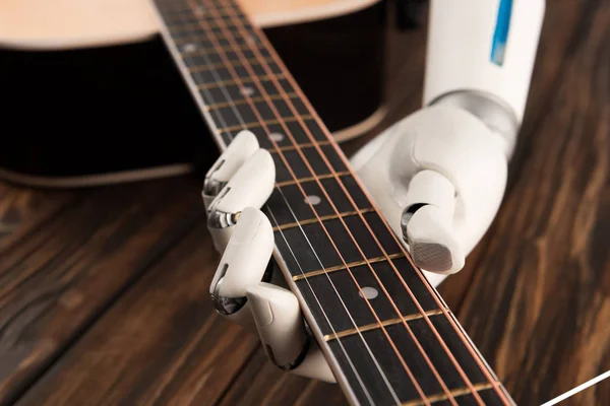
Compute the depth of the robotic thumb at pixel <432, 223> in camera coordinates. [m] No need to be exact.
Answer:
0.35 m
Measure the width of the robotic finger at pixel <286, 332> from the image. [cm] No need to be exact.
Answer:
2 cm
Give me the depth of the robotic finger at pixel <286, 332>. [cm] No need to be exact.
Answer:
34 cm
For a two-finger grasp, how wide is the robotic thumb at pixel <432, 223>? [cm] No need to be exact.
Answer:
2 cm
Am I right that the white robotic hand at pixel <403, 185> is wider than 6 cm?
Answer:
yes
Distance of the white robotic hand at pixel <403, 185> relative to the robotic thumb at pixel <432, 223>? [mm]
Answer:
61 mm
